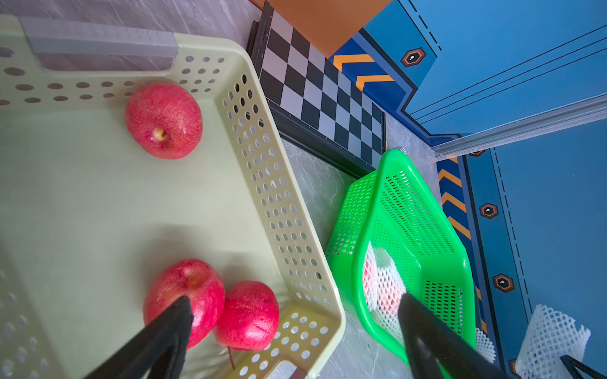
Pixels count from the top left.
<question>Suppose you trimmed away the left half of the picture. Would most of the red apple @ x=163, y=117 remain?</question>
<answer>no</answer>
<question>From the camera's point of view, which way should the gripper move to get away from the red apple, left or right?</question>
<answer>right</answer>
